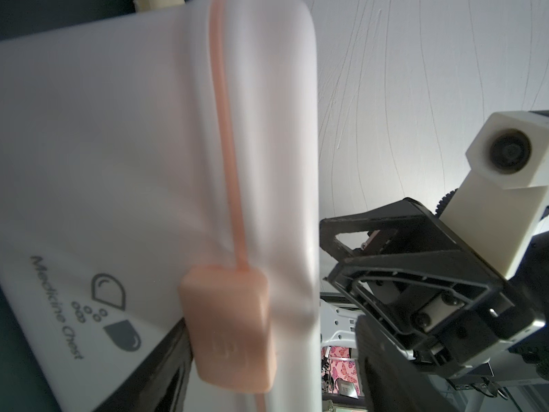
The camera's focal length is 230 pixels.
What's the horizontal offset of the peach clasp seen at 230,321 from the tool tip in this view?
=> That's 1.5 centimeters to the left.
